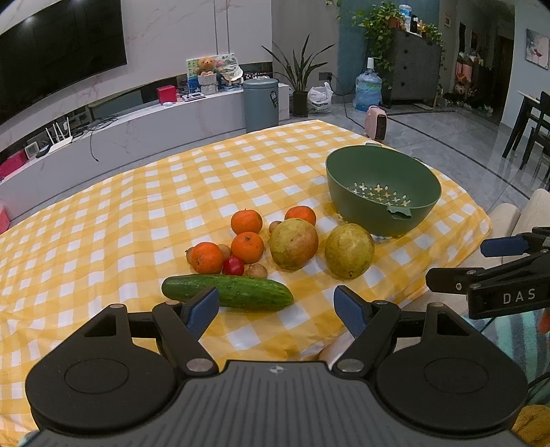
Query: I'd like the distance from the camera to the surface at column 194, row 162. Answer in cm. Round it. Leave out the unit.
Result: 59
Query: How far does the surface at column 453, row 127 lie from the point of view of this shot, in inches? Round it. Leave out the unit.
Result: 87
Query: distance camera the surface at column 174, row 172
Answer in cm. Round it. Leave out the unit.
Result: 55
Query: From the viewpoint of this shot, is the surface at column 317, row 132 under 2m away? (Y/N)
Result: Y
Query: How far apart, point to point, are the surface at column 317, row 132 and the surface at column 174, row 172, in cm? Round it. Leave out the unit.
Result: 43
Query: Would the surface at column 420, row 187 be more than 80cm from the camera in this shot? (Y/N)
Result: N
